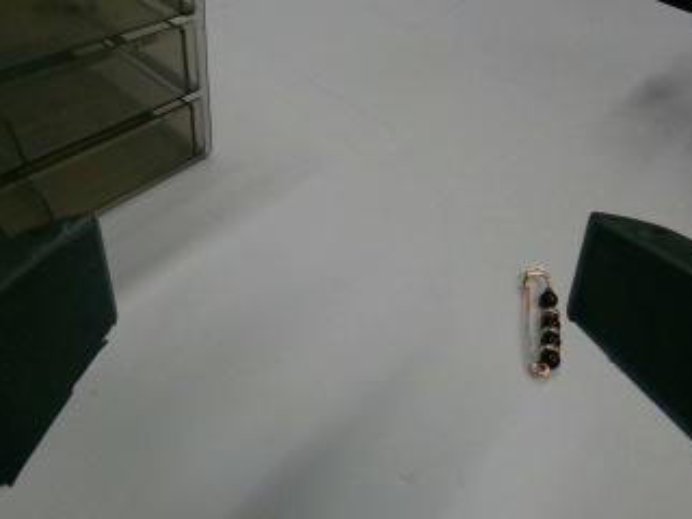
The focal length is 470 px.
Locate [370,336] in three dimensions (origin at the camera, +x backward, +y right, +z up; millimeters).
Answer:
(-185, 9, -30)

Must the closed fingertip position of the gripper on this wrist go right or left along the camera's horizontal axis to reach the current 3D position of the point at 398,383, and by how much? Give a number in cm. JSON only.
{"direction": "right", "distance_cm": 2.1}

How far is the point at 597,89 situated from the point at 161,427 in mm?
362

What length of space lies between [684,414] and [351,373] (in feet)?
0.381

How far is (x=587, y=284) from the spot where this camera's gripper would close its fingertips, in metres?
0.050

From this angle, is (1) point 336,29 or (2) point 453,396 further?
(1) point 336,29

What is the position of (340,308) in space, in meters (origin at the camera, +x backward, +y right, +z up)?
(-0.191, -0.003, -0.020)

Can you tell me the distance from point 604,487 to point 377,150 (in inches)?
7.16

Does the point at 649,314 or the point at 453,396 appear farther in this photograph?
the point at 453,396

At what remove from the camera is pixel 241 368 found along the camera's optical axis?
167 millimetres

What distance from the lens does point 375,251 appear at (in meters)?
0.213

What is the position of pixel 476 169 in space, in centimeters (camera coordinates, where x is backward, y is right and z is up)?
(-26.5, 7.2, 5.0)

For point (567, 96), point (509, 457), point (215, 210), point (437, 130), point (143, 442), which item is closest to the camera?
point (143, 442)

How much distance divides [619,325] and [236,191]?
17.7cm

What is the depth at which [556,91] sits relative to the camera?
338mm

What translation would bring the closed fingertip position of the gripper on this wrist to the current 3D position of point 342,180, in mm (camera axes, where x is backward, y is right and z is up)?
(-131, 0, 36)

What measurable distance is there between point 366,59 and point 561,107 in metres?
0.135

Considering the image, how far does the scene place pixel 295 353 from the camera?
175mm

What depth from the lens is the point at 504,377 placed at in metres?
0.185

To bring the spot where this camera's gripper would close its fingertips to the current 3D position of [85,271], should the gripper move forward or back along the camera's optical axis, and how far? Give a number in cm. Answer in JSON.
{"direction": "back", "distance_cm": 3.3}

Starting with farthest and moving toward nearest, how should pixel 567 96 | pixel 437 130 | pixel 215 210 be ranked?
pixel 567 96, pixel 437 130, pixel 215 210

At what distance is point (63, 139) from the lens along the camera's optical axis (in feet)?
0.537

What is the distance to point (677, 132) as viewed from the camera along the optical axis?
0.331 metres

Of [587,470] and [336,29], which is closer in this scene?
[587,470]

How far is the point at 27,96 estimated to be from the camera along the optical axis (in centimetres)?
14.5

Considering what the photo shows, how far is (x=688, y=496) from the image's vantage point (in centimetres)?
17.0

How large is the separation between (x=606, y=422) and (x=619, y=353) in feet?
0.405
